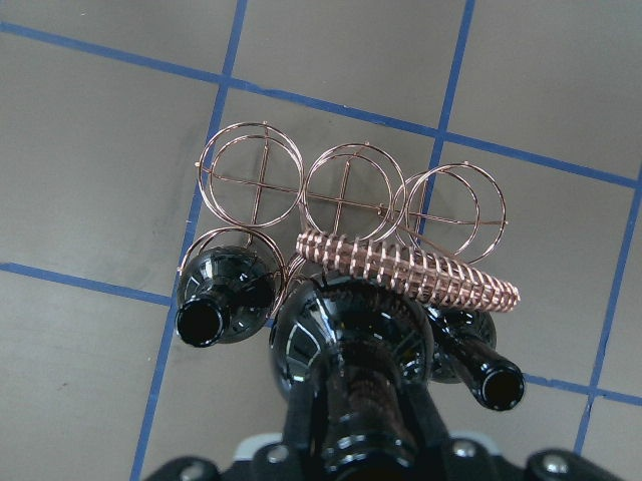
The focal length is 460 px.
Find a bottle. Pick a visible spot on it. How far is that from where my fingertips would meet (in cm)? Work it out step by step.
Where the fingertips would meet: pixel (358, 411), depth ≈ 16.0 cm
Bottle: pixel (226, 285), depth ≈ 29.1 cm
Ahead = object depth − fingertip depth = 29.1 − 16.0 = 13.1 cm
Right of the fingertips ≈ -7.4 cm
Down from the fingertips ≈ -3.0 cm
Straight-line distance = √(ahead² + right² + down²) = √(13.1² + (-7.4)² + (-3.0)²) = 15.3 cm
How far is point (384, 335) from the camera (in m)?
0.182
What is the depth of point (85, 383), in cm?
48.8
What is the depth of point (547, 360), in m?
0.520
